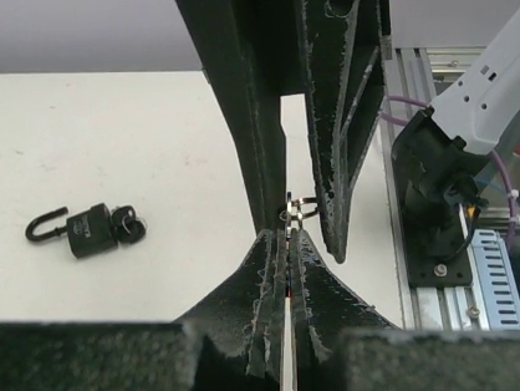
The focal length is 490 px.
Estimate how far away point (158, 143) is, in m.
0.670
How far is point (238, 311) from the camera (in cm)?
8.4
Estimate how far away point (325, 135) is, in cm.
14.6
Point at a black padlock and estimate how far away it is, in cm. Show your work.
Pixel: (95, 232)
Endpoints: (26, 235), (144, 226)
Span in pixels = √((144 − 26)² + (235 − 226)²) = 118 px
Real span ≈ 14.5 cm
Distance = focal length × real span ÷ span in pixels = 490 × 14.5 ÷ 118 = 60.2 cm
